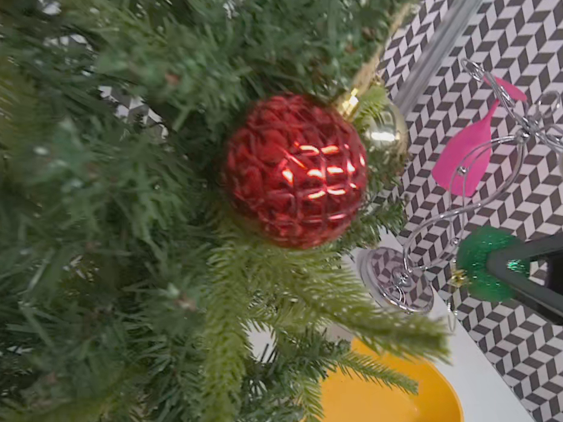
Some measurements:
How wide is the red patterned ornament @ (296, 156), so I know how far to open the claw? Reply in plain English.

The true width of the red patterned ornament @ (296, 156) is 5.0 cm.

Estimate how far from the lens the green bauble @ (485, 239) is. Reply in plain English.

From the lens, the green bauble @ (485, 239) is about 30.4 cm away.

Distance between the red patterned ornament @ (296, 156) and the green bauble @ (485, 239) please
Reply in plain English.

The segment joining the red patterned ornament @ (296, 156) and the green bauble @ (485, 239) has a length of 21.2 cm.

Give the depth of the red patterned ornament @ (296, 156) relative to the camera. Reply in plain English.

From where the picture was taken, the red patterned ornament @ (296, 156) is about 13.6 cm away.

